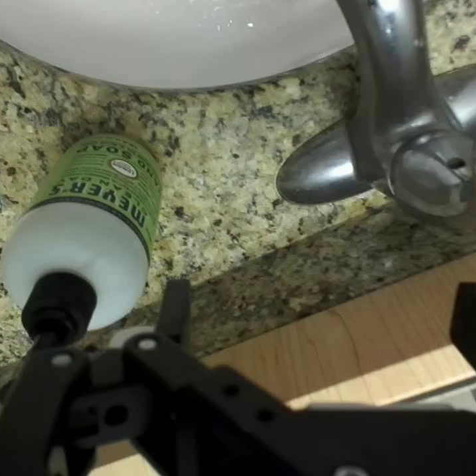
What's the actual width across the soap bottle at x=92, y=211?
A. 112 millimetres
B. 30 millimetres
C. 58 millimetres
-> C
Checking: how far is the basin at x=181, y=46 from the tap at x=409, y=122?
A. 68 millimetres
B. 138 millimetres
C. 278 millimetres
-> B
How distant is the spout at x=388, y=60 from the soap bottle at x=92, y=211?
A. 96 millimetres
B. 147 millimetres
-> B
